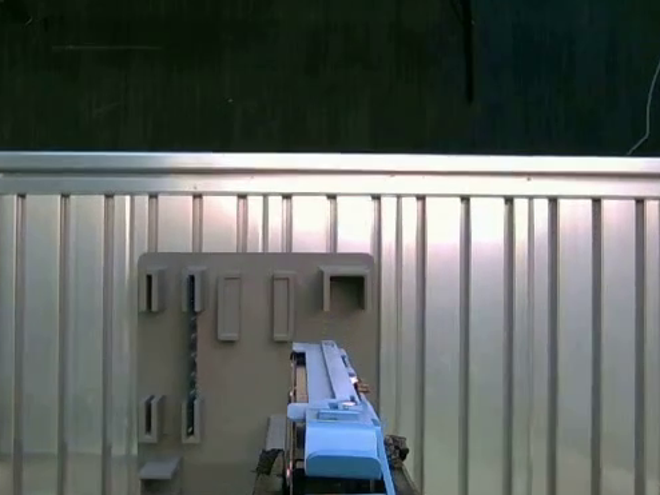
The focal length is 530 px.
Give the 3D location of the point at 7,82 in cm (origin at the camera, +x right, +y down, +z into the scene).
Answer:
(-78.4, -40.3, 123.3)

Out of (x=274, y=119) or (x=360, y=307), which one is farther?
(x=274, y=119)

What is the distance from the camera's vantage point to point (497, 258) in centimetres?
48.1

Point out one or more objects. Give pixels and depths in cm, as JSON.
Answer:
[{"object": "disk", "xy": [333, 439], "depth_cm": 13.0}, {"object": "grey fixture plate", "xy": [259, 366], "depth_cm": 45.5}]

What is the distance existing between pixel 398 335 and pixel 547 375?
0.452 feet

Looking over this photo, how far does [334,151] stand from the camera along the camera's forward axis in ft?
4.23

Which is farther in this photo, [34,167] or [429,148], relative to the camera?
[429,148]

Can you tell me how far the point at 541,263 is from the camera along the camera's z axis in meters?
0.48

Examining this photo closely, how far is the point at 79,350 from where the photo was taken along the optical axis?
451 mm

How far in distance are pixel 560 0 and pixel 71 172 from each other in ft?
4.33

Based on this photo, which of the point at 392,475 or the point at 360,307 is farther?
the point at 360,307

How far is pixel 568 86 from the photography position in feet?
4.41

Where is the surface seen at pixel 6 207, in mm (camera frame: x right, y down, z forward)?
(-287, -36, 449)

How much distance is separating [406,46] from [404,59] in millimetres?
34

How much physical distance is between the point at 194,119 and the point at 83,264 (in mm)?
881

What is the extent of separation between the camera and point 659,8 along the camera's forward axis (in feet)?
4.53

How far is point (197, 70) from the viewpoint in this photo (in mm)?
1268

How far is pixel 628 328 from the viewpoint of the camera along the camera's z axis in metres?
0.49
